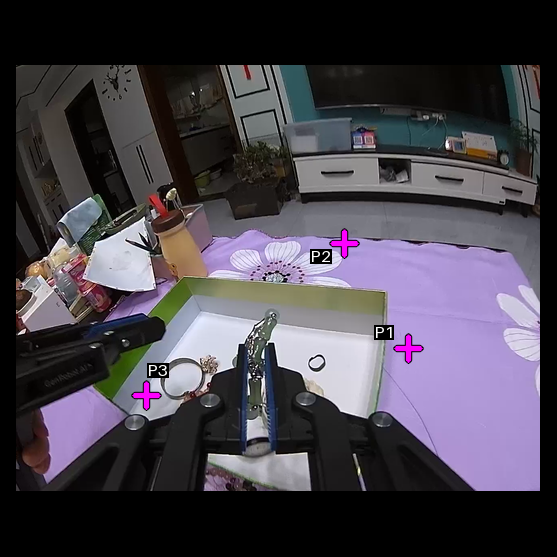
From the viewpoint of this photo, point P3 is 26.6 cm away.
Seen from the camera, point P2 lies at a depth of 47.6 cm.
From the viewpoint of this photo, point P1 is 26.2 cm away.
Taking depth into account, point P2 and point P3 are 42.9 cm apart.
